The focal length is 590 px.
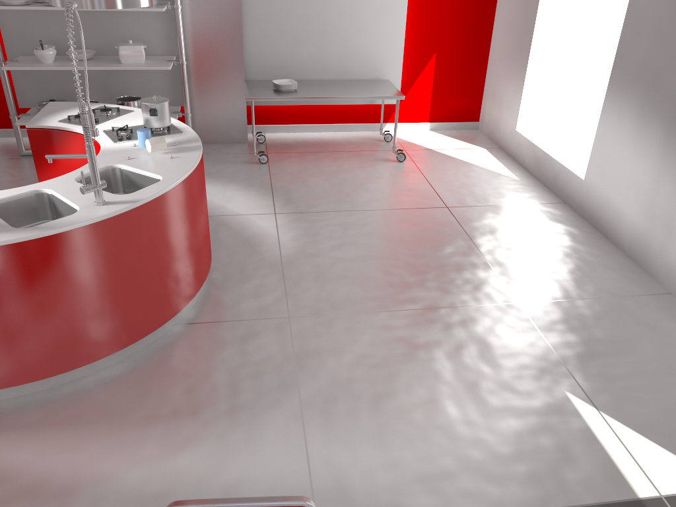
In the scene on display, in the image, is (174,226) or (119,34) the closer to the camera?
(174,226)

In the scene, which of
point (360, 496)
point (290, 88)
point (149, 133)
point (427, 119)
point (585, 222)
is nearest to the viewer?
point (360, 496)

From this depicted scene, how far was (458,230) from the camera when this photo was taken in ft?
15.6

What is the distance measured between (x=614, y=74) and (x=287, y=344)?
3.26m

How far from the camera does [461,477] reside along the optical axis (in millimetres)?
2595

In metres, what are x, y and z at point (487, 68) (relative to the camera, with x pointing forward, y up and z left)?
(6.82, 2.16, -1.74)

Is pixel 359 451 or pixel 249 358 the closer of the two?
pixel 359 451

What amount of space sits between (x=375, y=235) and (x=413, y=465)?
2257 millimetres

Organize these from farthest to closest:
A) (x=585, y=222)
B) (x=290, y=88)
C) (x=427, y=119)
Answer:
1. (x=427, y=119)
2. (x=290, y=88)
3. (x=585, y=222)

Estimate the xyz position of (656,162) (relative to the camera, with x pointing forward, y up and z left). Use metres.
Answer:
(4.08, 0.64, -2.22)

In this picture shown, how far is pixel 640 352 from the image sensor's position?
3.41m

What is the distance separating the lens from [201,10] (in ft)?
18.8

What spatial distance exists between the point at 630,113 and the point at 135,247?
361 cm

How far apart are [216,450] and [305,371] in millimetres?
680

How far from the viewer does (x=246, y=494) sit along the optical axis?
8.15 ft

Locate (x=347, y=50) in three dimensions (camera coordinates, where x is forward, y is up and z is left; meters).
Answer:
(6.20, 2.15, -0.10)

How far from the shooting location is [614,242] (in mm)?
4595

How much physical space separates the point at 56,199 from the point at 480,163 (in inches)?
170

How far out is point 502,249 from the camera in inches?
176

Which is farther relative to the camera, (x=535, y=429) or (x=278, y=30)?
(x=278, y=30)

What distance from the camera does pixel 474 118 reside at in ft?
23.3

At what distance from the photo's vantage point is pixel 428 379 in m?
3.15

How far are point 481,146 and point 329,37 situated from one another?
2.06 meters
